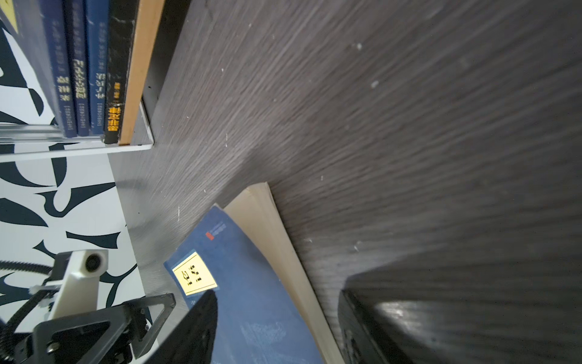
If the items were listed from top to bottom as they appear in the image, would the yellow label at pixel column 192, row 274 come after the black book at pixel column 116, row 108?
Yes.
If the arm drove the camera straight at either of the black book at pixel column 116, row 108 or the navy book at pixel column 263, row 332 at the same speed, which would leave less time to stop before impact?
The navy book.
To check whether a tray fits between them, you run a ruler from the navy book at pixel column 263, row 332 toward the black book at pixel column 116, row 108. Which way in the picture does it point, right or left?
Left.
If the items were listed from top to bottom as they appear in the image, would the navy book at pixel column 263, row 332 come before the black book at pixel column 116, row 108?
No.
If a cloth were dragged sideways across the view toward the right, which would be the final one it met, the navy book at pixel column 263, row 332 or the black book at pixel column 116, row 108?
The navy book.
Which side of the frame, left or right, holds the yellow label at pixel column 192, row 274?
Left.
